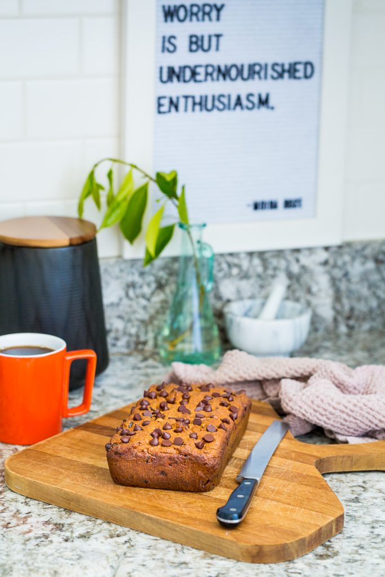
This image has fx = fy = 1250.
The distance separating the glass vase at (191, 306) and the knife at (251, 476) is roughly 0.44 metres.
The span of the banana bread loaf from edge to edge is 0.13 metres.
By my estimate, the mug handle at (87, 385) is 1.55 metres from the camera.
